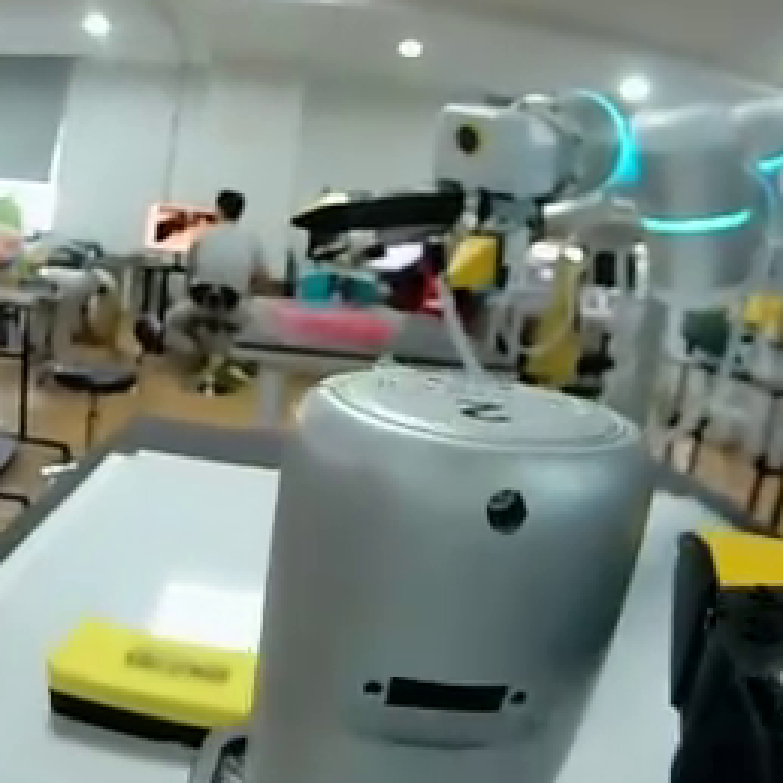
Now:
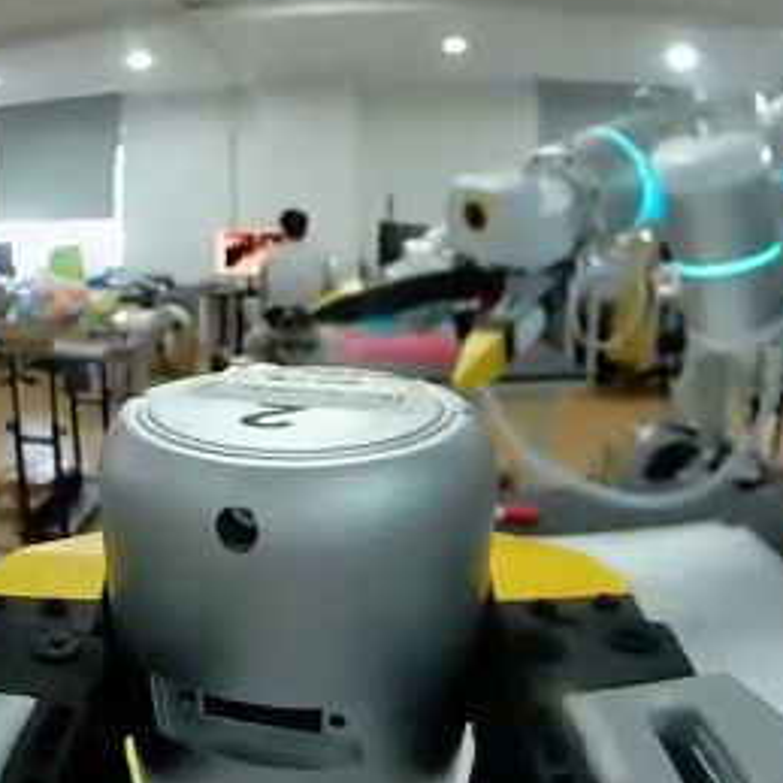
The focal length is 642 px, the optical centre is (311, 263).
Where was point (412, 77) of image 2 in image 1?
[364, 74]
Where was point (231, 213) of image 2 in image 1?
[165, 189]
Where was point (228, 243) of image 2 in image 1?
[160, 217]
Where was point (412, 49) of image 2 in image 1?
[368, 47]
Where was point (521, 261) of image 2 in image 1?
[508, 187]
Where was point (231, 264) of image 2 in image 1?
[160, 239]
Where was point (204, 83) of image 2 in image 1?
[157, 56]
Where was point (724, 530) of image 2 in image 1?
[668, 497]
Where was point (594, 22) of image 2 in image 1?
[551, 43]
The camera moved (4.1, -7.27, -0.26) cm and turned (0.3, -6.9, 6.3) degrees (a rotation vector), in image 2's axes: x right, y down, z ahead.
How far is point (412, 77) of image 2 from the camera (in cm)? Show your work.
Match in image 1: (364, 74)
Lens distortion: too large to triangulate
Estimated depth ≈ 511.7 cm
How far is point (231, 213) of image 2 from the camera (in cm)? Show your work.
Match in image 1: (165, 189)
Lens distortion: small
Corrected for the turn = (165, 189) rotated by (-0.3, 6.9, -6.3) degrees = (238, 206)
Disparity in x = 238 - 231 = 7 px, too small to triangulate
Estimated depth ≈ 517.5 cm
